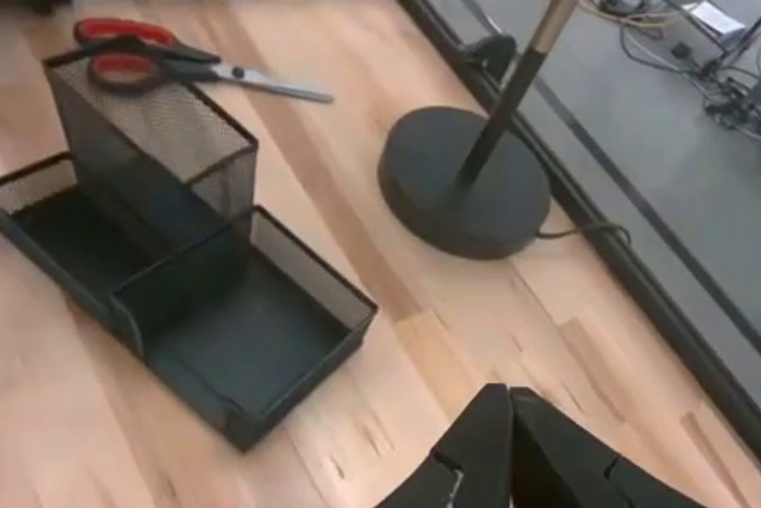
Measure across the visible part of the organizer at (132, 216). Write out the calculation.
True size: about 13.2 cm
Edges: (95, 318), (255, 146)
Apparent size = sqrt((255 - 95)^2 + (318 - 146)^2) = 235 px
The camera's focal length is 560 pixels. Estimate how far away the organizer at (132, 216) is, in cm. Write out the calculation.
Distance = focal length * true size / apparent size = 560 * 13.2 / 235 = 31.5 cm
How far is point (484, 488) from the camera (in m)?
0.07
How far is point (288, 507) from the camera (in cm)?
31.1
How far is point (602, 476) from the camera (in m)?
0.07
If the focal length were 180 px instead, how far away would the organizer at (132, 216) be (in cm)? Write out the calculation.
Distance = focal length * true size / apparent size = 180 * 13.2 / 235 = 10.1 cm
